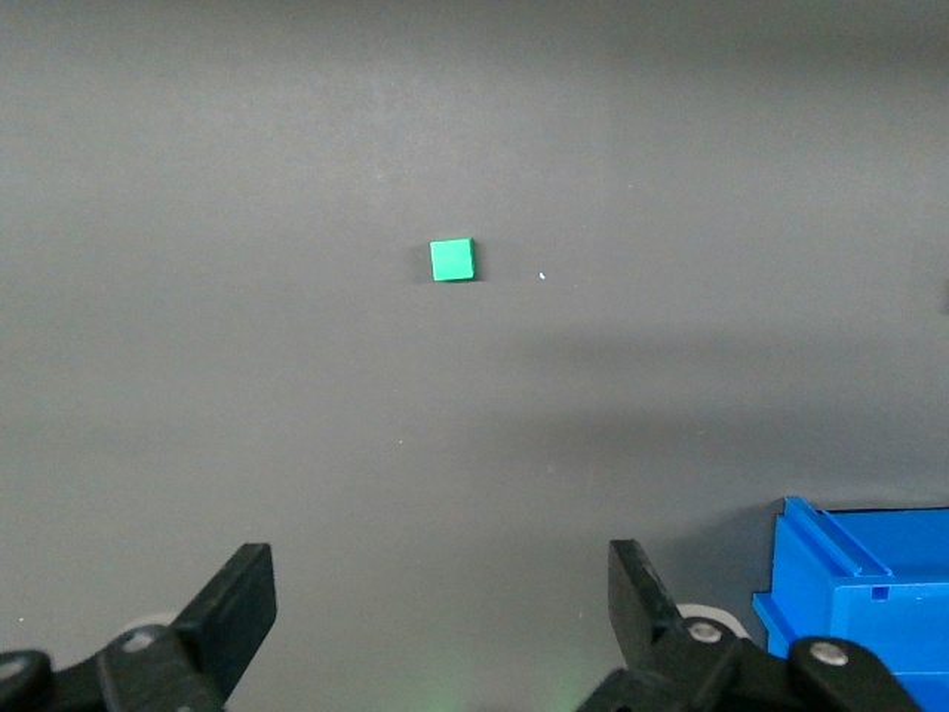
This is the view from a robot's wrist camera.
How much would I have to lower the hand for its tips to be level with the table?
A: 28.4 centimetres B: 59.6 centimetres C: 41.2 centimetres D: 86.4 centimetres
C
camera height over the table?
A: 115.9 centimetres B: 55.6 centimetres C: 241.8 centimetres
B
